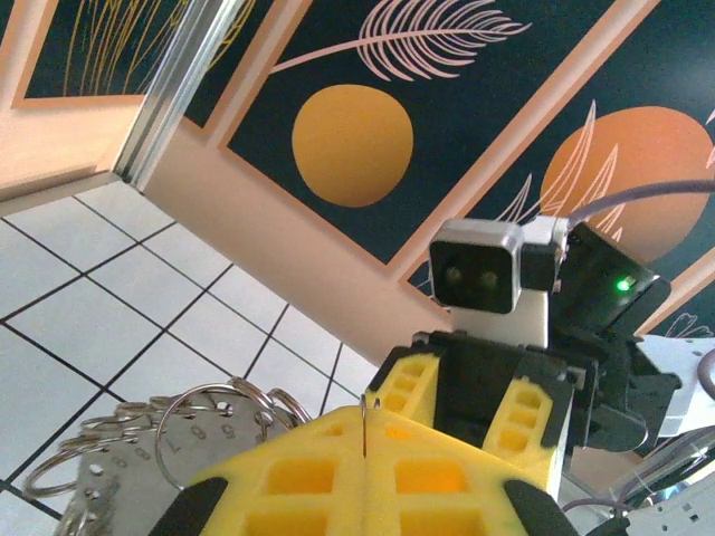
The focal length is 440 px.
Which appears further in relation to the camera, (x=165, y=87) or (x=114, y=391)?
(x=165, y=87)

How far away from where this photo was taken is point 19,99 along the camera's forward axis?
1.372 feet

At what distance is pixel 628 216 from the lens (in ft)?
2.084

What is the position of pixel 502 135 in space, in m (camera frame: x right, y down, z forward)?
(0.205, -0.189, 0.615)

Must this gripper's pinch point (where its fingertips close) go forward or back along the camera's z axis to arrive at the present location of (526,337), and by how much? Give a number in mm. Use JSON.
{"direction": "forward", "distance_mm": 133}

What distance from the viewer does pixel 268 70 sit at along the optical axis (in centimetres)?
62.1

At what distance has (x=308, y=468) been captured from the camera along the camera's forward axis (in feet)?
0.237

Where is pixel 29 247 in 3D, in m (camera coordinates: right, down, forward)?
(-0.328, -0.023, 0.440)

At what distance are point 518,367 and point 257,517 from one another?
0.171m

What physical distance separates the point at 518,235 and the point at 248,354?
39.7 cm

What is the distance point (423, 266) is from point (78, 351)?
1.585 ft

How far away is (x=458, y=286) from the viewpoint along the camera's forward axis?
8.69 inches

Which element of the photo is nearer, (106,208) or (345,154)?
(106,208)

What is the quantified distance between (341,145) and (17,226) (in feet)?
1.336

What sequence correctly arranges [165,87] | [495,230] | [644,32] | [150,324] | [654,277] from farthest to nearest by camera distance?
[165,87], [644,32], [150,324], [654,277], [495,230]

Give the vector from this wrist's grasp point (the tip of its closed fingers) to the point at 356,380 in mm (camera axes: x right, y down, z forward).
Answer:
(1, 121, 531)

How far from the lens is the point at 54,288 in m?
0.421

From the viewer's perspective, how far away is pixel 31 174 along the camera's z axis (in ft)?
1.655

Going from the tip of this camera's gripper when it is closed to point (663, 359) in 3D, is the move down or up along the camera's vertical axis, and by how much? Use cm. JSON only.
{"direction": "down", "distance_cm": 3.1}

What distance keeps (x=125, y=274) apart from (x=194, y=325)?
0.316ft

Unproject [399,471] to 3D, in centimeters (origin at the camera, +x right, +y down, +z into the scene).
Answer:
(0.7, 3.2, 7.1)

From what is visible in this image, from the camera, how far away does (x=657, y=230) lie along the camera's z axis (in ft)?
2.092

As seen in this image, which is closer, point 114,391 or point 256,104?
point 114,391

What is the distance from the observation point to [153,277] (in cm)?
52.0

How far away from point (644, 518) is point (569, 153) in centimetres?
45.1

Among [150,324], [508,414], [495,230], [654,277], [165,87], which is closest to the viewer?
[508,414]

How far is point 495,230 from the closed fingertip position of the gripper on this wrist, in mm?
140
